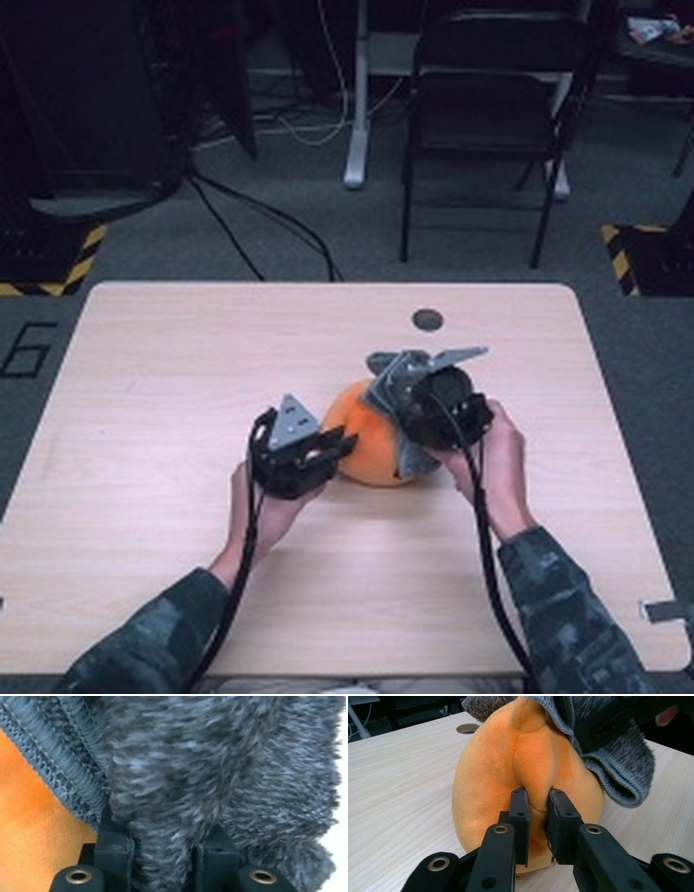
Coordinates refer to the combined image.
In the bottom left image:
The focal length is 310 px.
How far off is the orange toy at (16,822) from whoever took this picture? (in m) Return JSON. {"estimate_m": 0.107}
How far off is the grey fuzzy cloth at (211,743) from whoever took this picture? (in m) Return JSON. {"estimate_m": 0.074}
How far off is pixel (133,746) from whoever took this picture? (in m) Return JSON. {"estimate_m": 0.072}
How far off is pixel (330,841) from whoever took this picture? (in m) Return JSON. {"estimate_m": 0.228}
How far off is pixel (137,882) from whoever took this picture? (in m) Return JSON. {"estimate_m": 0.080}
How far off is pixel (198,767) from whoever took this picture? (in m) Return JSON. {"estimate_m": 0.076}
